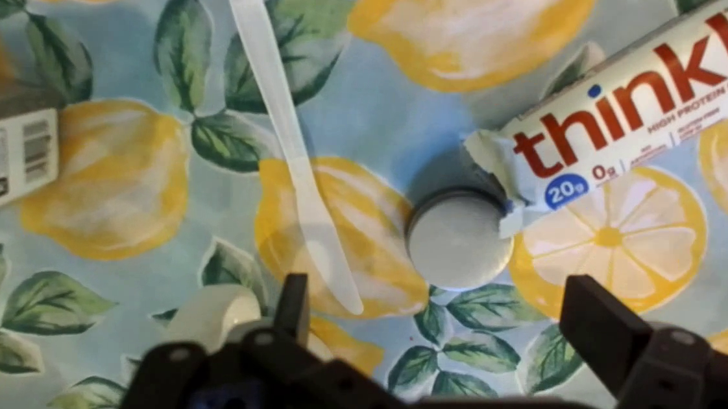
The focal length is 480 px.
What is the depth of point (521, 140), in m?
0.168
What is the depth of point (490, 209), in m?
0.188
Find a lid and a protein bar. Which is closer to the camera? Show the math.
Lid: pixel (461, 239), depth ≈ 19.5 cm
Protein bar: pixel (625, 109), depth ≈ 15.8 cm
Depths: 15.8 < 19.5
Closer: protein bar
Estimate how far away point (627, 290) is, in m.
0.208
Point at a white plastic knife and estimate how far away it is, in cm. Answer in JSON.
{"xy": [294, 148], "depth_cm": 19.2}
